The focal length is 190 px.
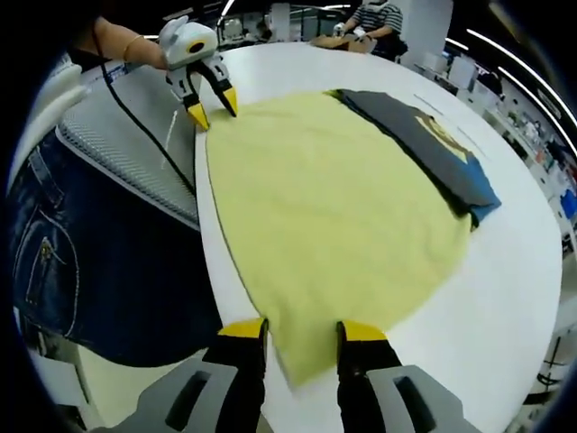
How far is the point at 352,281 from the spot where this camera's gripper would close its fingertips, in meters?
0.035

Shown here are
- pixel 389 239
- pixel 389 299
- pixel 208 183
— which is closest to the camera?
pixel 389 299

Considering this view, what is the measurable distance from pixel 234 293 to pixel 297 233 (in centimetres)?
6.7

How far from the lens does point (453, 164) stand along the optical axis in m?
0.189

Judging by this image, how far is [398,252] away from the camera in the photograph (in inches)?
5.55

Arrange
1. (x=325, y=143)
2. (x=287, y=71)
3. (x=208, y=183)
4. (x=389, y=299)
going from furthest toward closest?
(x=287, y=71)
(x=325, y=143)
(x=208, y=183)
(x=389, y=299)

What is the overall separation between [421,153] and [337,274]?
19.9cm

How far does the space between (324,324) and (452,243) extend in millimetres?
144

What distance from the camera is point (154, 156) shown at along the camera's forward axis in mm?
137

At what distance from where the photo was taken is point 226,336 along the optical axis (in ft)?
0.280

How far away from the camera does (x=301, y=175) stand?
0.592 feet

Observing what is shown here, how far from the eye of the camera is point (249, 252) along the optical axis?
0.473 ft

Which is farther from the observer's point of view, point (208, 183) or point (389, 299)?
point (208, 183)

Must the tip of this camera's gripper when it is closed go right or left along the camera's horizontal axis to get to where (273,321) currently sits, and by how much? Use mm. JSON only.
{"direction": "left", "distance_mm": 28}

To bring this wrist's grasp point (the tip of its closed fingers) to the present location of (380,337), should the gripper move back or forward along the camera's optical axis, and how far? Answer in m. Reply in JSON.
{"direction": "back", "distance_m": 0.045}

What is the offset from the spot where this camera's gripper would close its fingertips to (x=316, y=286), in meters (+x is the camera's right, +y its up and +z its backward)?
(0.002, 0.017, -0.004)

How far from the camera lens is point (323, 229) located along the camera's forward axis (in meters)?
0.152

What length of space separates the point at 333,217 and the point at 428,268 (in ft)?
0.310

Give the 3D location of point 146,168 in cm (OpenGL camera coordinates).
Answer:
(-13.2, 5.6, -12.1)

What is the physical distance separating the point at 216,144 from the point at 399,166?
226mm

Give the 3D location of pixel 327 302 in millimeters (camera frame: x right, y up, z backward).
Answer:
(20, -48, -126)

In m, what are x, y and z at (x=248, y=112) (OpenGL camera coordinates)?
(-0.079, 0.190, -0.252)

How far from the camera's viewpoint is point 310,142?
207 millimetres

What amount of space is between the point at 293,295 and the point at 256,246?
4.7cm

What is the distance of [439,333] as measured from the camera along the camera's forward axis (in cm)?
10.7

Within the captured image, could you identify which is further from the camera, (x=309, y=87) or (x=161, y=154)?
(x=309, y=87)

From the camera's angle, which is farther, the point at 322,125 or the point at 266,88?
the point at 266,88
